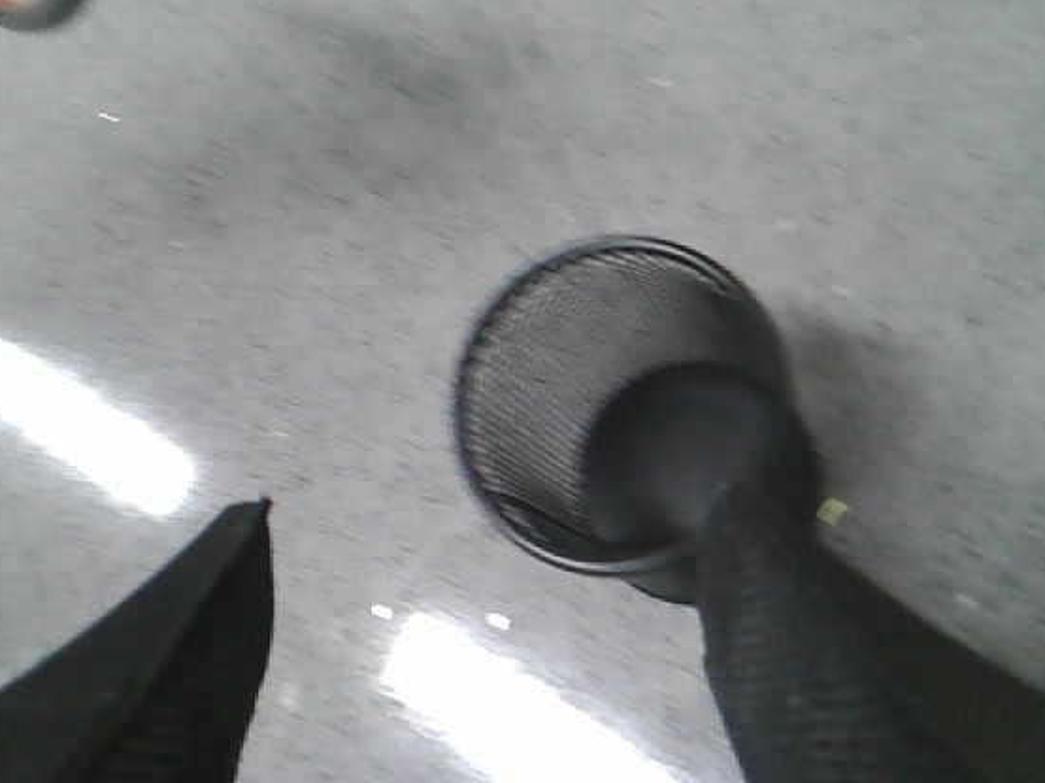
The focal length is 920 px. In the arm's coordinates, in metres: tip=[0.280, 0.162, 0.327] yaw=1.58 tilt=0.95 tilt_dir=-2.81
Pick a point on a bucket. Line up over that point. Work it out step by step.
Bucket: at (627, 408)
Spot straight below the gripper: (777, 717)
Error right in the image ≈ -0.030 m
Error up in the image ≈ 0.100 m
Image right, in the arm's axes = (cos(yaw), sin(yaw)) = (cos(1.58), sin(1.58)) = (-0.009, 1.000)
Image up, in the arm's axes = (-sin(yaw), cos(yaw)) = (-1.000, -0.009)
Move = error right * image right + error up * image up = -0.030 * (-0.009, 1.000) + 0.100 * (-1.000, -0.009) = (-0.100, -0.031) m
Goal = tip + move = (0.280, 0.162) + (-0.100, -0.031) = (0.180, 0.131) m
Distance to move = sqrt((-0.100)^2 + (-0.031)^2) = 0.105 m
Lined up already (within 0.02 m)? 0.105 >= 0.02, so no
